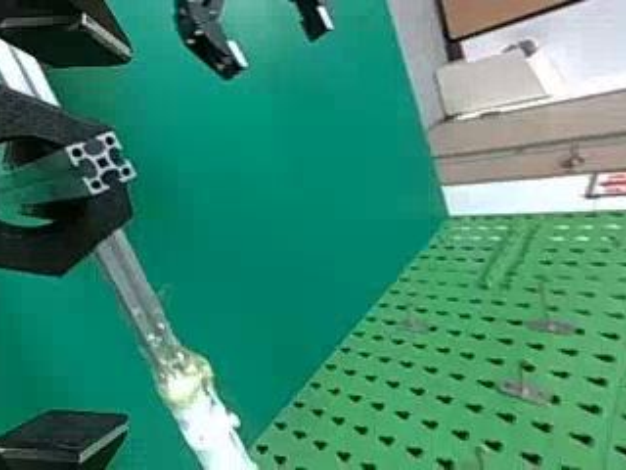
| pixel <372, 165> camera distance | 98 cm |
| pixel <22, 302> camera distance | 53 cm |
| pixel <267, 126> camera distance | 78 cm |
| pixel <237, 353> camera distance | 72 cm |
| pixel <380, 423> camera distance | 67 cm |
| pixel <540, 36> camera distance | 230 cm |
